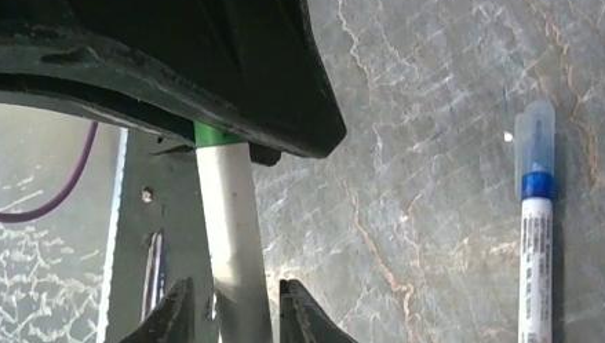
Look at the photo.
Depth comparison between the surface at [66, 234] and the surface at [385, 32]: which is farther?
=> The surface at [66, 234].
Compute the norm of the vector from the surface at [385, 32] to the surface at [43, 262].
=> About 13 inches.
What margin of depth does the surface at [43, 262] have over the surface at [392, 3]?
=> About 6 inches.
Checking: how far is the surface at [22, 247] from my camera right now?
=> About 20 inches.
